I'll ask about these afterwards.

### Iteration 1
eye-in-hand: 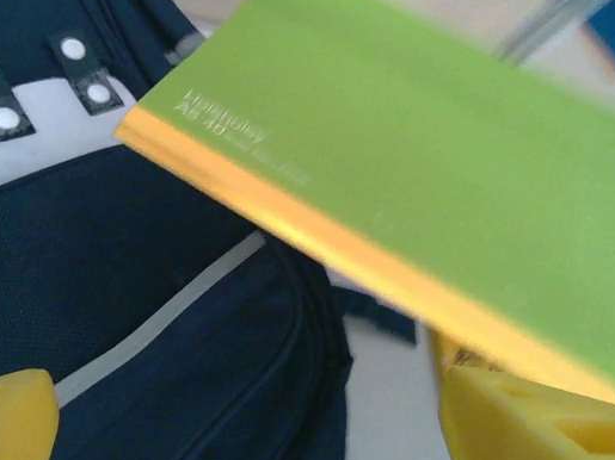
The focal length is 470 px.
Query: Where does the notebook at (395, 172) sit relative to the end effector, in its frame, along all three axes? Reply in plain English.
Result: 0.051 meters to the right, 0.017 meters up and 0.083 meters forward to reach the notebook at (395, 172).
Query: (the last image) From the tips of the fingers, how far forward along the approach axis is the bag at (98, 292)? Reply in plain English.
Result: About 0.114 meters.
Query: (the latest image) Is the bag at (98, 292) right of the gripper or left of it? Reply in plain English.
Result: It's left for the bag at (98, 292).

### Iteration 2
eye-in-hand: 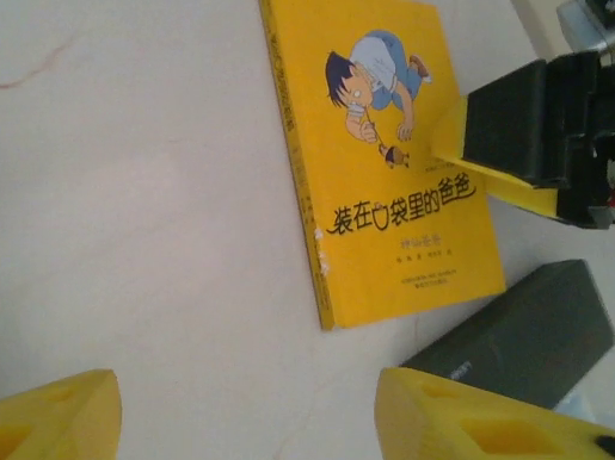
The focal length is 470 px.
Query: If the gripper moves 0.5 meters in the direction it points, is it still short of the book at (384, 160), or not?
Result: No.
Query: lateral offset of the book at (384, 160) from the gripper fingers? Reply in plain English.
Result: Approximately 0.083 meters to the right.

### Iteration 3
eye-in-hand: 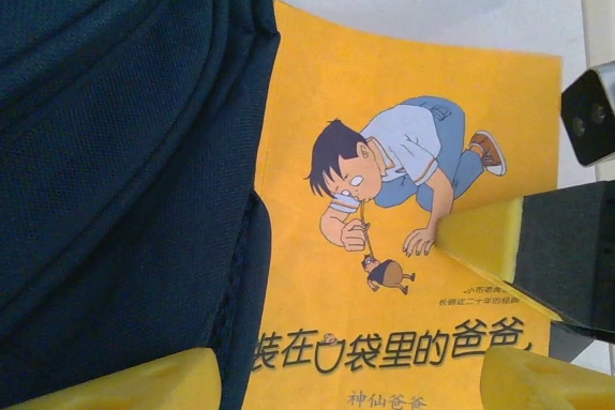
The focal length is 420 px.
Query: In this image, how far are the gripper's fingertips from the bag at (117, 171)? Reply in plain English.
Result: About 0.069 meters from the bag at (117, 171).

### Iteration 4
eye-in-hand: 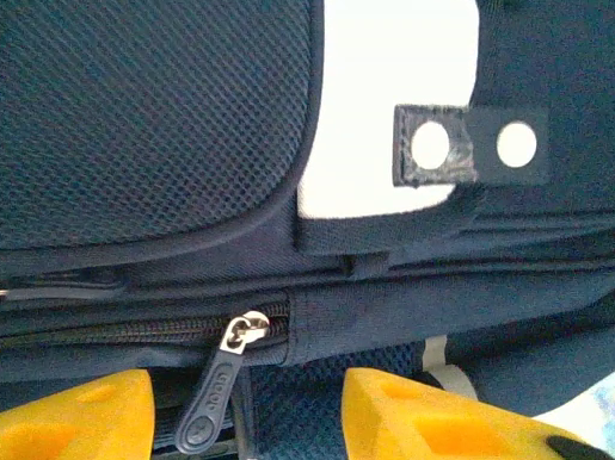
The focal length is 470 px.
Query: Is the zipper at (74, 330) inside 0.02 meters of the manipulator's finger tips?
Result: No.

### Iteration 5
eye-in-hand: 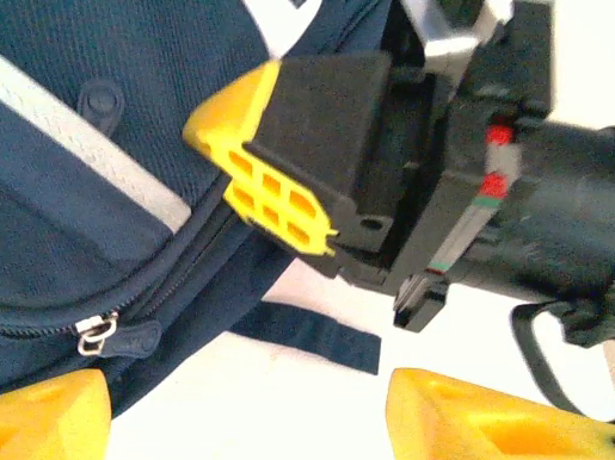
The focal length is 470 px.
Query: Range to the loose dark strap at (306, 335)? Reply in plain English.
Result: Roughly 0.279 meters from the viewpoint.
